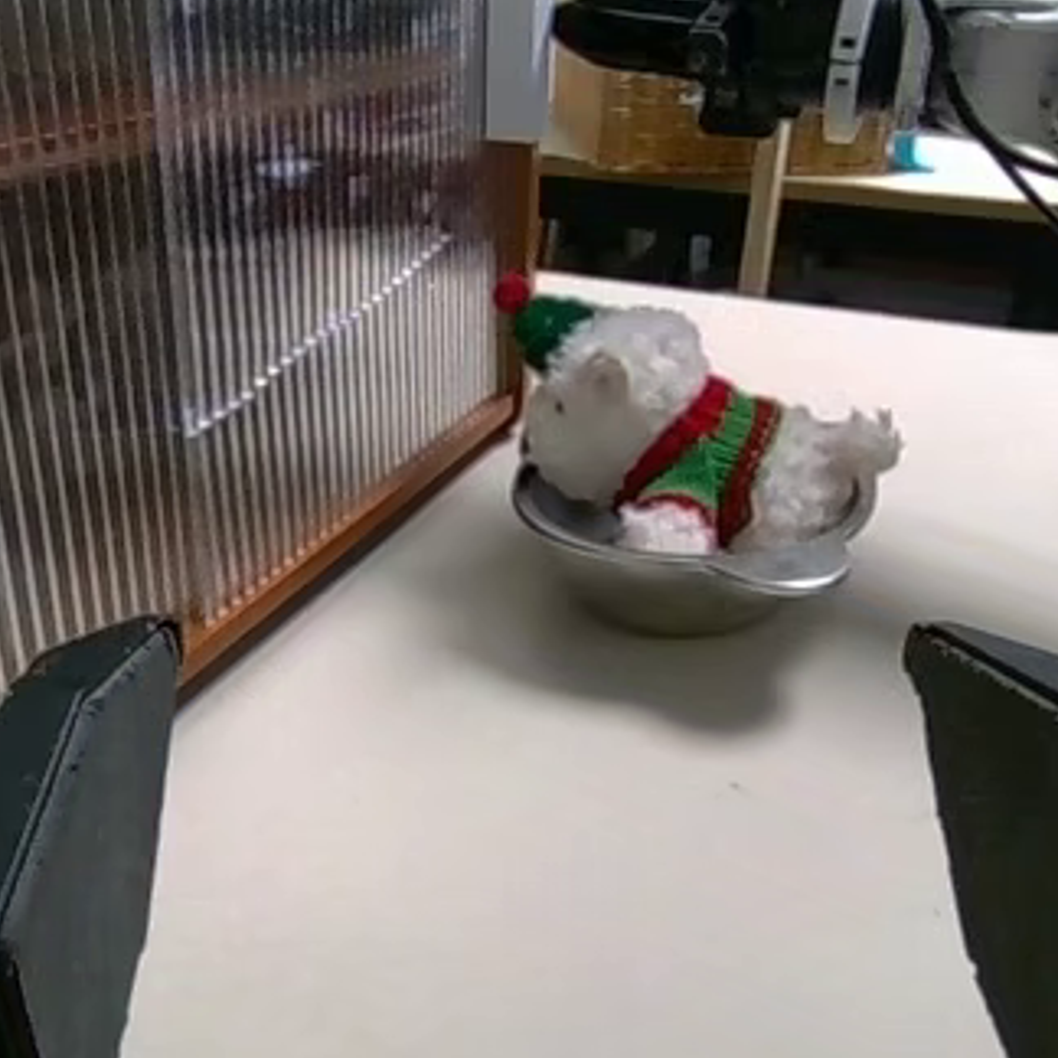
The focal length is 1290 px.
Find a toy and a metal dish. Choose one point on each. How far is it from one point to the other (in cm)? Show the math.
Toy: at (706, 465), depth ≈ 42.8 cm
Metal dish: at (671, 595), depth ≈ 40.4 cm
Gap across the image ≈ 4.7 cm
Depth gap = 42.8 - 40.4 = 2.4 cm
Distance = sqrt(gap across the image^2 + depth gap^2) = sqrt(4.7^2 + 2.4^2) = 5.3 cm
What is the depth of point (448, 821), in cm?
33.2
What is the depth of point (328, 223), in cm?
41.6
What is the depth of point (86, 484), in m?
0.333
